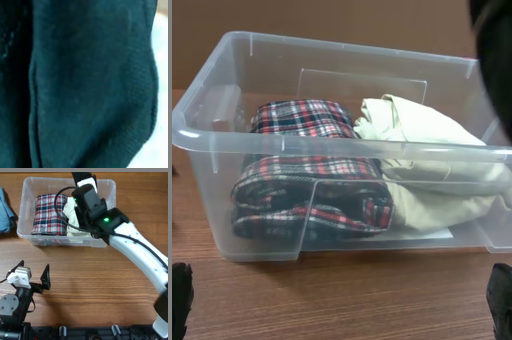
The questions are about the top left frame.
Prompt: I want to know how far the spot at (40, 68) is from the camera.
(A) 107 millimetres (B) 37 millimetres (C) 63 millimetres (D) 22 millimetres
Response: C

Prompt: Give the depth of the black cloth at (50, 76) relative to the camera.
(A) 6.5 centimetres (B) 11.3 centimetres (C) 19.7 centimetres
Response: A

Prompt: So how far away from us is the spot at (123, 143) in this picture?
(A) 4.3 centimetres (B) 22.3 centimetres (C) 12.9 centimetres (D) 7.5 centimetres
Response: D

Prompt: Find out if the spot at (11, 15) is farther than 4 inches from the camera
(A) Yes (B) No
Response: B

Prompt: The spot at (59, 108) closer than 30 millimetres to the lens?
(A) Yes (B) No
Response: B

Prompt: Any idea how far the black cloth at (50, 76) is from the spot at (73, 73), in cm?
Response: 0.7 centimetres

